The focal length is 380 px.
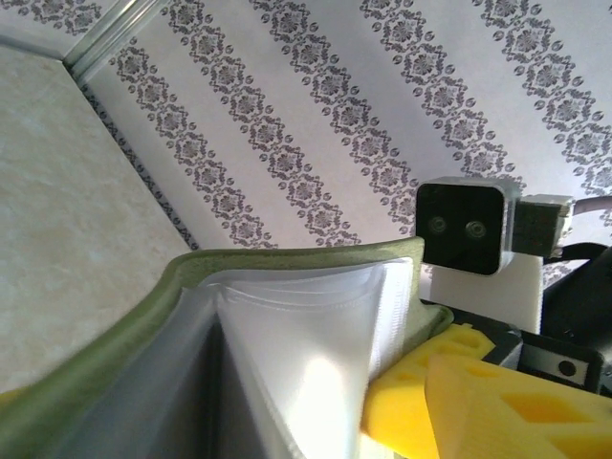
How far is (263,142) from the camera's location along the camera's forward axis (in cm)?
65.7

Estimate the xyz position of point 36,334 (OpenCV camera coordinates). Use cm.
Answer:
(-24.5, 9.5, 34.7)

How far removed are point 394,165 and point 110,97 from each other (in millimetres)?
530

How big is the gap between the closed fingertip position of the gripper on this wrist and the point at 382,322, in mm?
34

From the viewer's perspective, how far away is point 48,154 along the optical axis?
481 millimetres

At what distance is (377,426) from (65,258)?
1.377 feet

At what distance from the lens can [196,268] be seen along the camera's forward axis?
0.09 metres

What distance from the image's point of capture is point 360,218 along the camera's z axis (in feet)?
2.14

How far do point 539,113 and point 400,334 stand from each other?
23.18 inches

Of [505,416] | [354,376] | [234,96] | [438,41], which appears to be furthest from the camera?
[234,96]

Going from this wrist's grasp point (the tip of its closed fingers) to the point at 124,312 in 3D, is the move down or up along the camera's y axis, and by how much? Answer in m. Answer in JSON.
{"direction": "down", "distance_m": 0.061}

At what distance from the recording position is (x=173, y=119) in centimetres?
67.8

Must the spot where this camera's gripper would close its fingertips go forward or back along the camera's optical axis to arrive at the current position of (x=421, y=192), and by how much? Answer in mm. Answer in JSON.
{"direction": "forward", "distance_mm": 87}

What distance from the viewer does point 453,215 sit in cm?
17.3

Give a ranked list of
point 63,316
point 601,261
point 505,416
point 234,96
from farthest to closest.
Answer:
point 234,96
point 63,316
point 601,261
point 505,416

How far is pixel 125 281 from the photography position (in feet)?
1.56

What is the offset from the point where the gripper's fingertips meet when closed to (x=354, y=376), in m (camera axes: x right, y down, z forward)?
(0.015, 0.008, 0.017)

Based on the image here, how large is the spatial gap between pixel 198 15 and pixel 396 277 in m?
0.67

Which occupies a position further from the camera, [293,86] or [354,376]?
[293,86]

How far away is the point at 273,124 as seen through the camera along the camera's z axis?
0.65 meters

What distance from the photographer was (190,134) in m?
0.68

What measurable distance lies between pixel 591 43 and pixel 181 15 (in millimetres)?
636

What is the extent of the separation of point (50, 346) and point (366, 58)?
1.867 feet

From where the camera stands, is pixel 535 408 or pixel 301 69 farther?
pixel 301 69

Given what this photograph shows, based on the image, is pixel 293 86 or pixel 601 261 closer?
pixel 601 261

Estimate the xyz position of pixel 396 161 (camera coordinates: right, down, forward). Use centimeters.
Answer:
(15.9, -11.8, 62.0)

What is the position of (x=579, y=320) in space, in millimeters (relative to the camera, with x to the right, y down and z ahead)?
(153, 48, 204)
